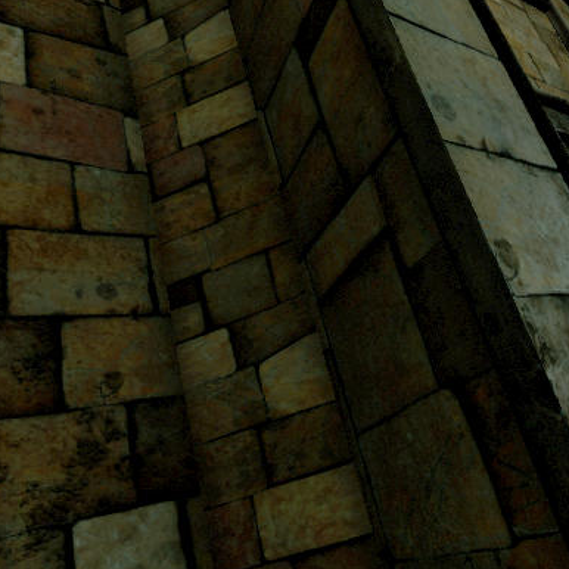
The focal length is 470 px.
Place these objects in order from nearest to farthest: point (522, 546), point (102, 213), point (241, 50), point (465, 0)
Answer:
1. point (522, 546)
2. point (465, 0)
3. point (102, 213)
4. point (241, 50)

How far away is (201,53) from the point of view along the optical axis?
2881 mm

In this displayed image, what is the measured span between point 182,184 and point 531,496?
84.5 inches

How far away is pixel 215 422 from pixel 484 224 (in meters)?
1.35

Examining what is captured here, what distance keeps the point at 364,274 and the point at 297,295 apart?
0.47 m

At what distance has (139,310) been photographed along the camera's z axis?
2.26 metres

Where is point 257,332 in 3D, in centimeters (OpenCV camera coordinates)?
(-11, 22, 210)

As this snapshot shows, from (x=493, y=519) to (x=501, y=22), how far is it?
13.4ft

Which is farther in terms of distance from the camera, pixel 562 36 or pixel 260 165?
pixel 562 36

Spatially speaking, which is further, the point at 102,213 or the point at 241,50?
the point at 241,50

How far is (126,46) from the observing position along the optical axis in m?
3.13

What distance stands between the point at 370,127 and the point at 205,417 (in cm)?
133

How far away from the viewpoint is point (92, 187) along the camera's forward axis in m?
2.51

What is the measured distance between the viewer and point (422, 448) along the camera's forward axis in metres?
1.39

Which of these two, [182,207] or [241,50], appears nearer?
[182,207]

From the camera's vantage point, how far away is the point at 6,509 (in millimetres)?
1689

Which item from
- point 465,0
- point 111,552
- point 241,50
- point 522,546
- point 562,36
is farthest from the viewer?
point 562,36

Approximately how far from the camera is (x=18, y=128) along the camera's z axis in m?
2.53

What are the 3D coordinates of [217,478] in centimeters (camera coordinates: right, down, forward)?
(-27, 79, 192)

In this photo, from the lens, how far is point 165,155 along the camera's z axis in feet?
8.83

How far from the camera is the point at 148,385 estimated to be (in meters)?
2.08

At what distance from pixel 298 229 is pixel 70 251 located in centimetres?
101

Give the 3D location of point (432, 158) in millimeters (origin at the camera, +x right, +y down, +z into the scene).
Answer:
(415, -347, 1305)
